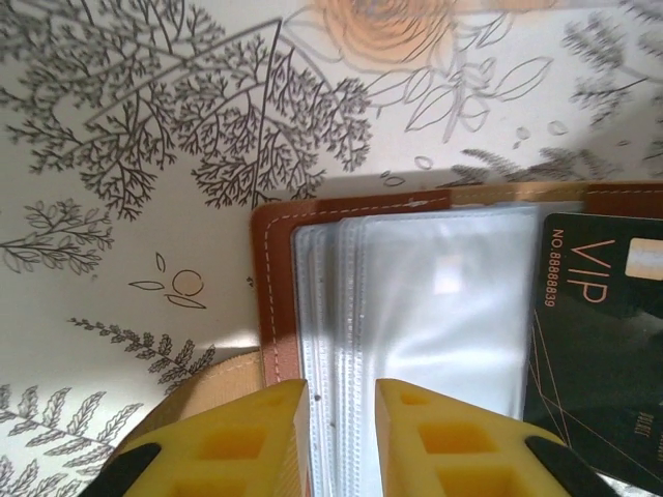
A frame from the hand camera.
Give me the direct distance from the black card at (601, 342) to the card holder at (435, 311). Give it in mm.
~47 mm
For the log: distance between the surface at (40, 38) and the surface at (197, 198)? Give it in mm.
44 mm or so.
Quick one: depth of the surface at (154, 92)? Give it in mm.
About 90 mm from the camera.
